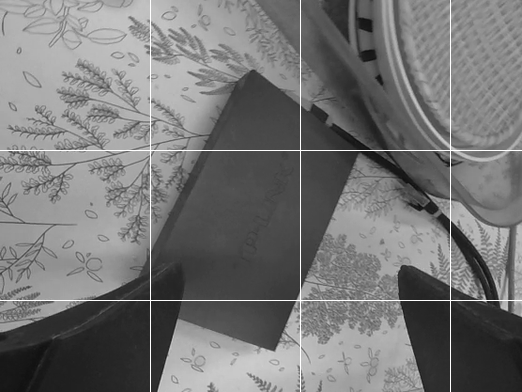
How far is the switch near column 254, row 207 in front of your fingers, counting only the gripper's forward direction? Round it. Approx. 8 centimetres.
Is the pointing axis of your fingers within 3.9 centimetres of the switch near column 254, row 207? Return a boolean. False
